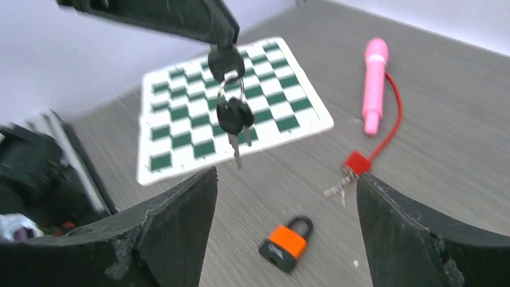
Cutting away the image from the top down, is the key at (x=225, y=58) gone before the padlock?
yes
In pixel coordinates where y counts downward from the top row, which of the padlock or the key at (x=225, y=58) has the smaller y value?
the key
Relative to the padlock, does the key at (x=225, y=58) belong to the foreground or the background of the shot?
the foreground
